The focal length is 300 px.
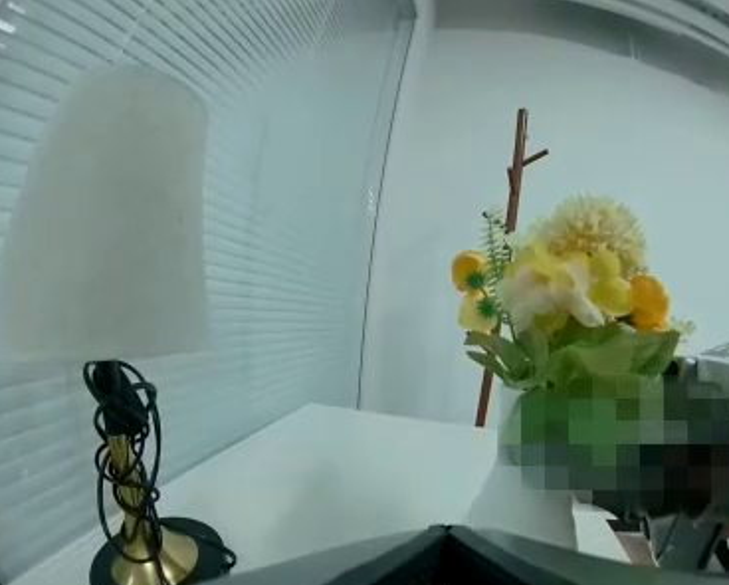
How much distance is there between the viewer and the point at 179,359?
1.394 ft

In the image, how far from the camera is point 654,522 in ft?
0.29

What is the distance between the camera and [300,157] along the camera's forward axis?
2.242ft

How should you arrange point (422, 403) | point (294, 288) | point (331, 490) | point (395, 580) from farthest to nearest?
point (422, 403) → point (294, 288) → point (331, 490) → point (395, 580)

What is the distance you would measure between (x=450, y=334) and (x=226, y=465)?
850 millimetres

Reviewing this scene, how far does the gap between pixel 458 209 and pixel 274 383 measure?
33.84 inches

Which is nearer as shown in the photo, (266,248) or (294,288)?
(266,248)

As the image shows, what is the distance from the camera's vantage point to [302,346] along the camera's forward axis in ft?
2.48

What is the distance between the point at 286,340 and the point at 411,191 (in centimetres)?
75.3

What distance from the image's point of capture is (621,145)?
35.12 inches

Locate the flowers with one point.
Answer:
(569, 296)

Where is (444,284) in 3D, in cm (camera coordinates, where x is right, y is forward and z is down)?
(28.9, 108.6, -3.6)

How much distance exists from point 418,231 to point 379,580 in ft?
3.73

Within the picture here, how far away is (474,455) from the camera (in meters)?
0.49

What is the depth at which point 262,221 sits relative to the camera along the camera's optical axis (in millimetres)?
595

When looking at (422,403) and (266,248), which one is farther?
(422,403)

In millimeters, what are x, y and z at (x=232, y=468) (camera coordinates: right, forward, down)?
(-222, 416, 261)

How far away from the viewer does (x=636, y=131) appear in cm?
87.0
